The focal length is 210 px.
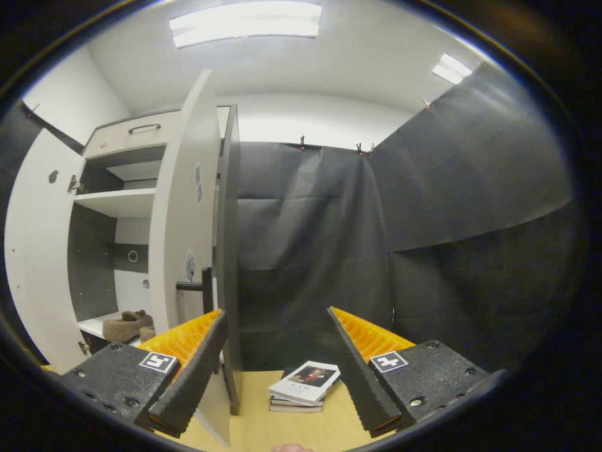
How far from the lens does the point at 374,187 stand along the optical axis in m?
1.09

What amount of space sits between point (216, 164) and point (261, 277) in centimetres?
66.1

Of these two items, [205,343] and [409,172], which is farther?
[409,172]

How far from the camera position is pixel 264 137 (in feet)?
3.67

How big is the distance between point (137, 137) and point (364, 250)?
3.630 feet

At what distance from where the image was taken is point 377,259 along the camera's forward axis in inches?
39.03

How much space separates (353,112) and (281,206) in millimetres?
1319

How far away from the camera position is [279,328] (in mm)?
881

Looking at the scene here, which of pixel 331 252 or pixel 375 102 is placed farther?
pixel 375 102

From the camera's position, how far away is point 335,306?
94.7 centimetres

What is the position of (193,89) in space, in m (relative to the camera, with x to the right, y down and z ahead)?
(-0.137, -0.218, 0.183)

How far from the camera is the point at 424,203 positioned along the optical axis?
0.78 meters

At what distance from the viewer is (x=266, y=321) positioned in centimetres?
87.4

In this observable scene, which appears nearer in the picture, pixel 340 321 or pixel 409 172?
pixel 340 321

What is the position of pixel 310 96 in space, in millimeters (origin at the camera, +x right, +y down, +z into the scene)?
(144, -1382, 1533)

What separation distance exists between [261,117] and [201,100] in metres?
1.32

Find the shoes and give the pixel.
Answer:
(125, 326)

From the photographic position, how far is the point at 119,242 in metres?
0.53
